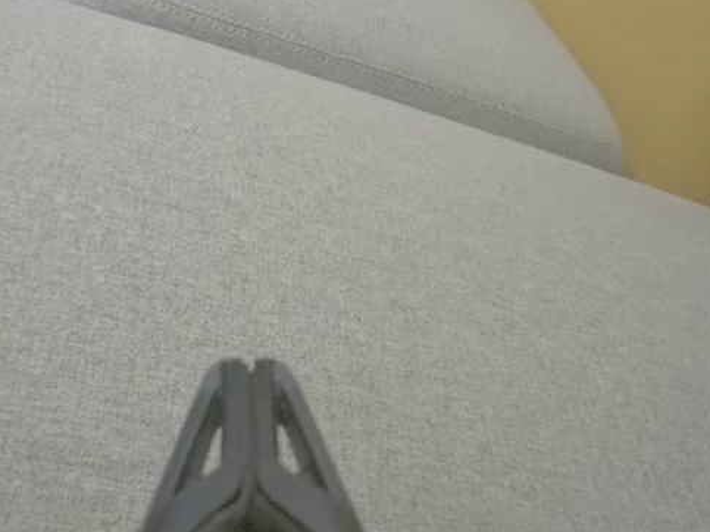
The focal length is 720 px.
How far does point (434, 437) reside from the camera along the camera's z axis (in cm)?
24.8

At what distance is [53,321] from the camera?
21.6 cm

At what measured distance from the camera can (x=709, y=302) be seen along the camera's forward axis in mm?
408

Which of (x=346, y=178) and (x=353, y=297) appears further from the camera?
(x=346, y=178)

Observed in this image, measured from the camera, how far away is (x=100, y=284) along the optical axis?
235 mm

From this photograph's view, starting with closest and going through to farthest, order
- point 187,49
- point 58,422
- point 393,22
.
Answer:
point 58,422 → point 187,49 → point 393,22

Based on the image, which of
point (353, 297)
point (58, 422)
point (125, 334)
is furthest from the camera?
point (353, 297)

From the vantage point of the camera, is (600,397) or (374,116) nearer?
(600,397)

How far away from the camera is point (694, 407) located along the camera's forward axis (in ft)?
1.059

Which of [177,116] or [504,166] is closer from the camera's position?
[177,116]

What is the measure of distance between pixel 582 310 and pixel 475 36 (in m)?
0.449

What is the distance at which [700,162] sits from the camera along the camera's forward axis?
74.9cm

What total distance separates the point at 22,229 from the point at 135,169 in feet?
0.208

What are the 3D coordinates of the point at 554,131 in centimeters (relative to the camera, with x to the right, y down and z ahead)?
(18.1, -12.3, 70.8)

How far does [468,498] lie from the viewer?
234 millimetres

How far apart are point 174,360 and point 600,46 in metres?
0.822

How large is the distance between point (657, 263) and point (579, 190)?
7.3cm

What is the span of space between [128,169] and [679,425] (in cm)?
24.8

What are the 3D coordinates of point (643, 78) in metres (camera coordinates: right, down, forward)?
(0.304, -0.199, 0.834)

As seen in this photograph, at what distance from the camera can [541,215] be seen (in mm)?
408

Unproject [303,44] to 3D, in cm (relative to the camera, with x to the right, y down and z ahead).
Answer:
(-4.4, -18.3, 61.0)

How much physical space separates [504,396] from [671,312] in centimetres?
14.5

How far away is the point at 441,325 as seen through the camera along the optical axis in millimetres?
292
